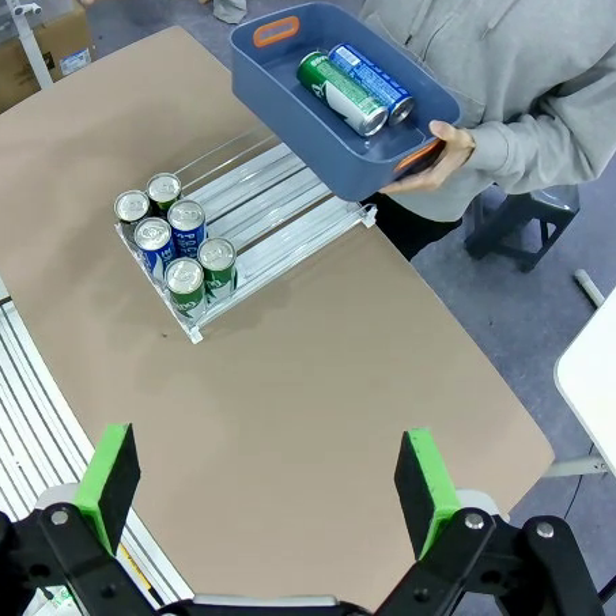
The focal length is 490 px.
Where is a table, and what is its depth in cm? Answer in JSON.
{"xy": [369, 412], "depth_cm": 72.9}
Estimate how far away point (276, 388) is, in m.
0.737
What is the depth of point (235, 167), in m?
0.870
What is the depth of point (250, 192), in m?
0.848
